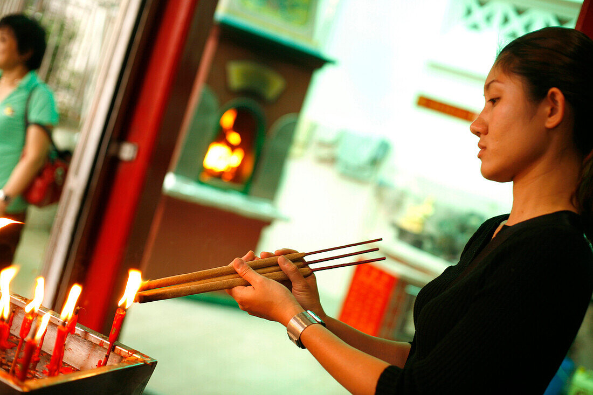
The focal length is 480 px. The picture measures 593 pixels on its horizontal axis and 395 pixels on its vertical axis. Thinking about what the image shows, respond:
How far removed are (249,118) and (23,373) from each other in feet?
14.3

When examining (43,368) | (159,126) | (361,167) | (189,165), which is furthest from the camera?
(361,167)

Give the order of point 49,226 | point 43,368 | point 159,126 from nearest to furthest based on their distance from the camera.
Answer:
point 43,368
point 159,126
point 49,226

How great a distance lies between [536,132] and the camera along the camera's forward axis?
0.97m

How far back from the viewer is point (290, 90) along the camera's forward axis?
5.04 m

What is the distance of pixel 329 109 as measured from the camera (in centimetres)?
673

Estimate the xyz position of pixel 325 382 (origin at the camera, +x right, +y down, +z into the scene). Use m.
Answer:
(0.24, 1.52, 3.96)

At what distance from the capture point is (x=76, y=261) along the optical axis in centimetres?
256

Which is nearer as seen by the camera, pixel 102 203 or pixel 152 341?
pixel 102 203

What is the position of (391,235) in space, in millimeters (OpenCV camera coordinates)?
(1157, 459, 5863)

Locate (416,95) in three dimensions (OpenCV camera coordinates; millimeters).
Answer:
(1634, -1389, 6539)

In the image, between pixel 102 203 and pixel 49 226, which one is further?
pixel 49 226

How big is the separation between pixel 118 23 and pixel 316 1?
3.11 meters

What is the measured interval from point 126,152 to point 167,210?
202cm

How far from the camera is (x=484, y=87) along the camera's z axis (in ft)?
3.58

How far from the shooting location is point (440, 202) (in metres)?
5.99

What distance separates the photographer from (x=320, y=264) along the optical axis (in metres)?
6.48

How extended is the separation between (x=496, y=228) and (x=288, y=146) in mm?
4014

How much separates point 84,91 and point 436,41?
454 cm

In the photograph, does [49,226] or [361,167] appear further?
[361,167]

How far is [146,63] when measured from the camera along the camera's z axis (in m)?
2.61

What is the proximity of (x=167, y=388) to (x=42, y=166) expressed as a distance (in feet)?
5.22

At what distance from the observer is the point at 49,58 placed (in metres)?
3.05
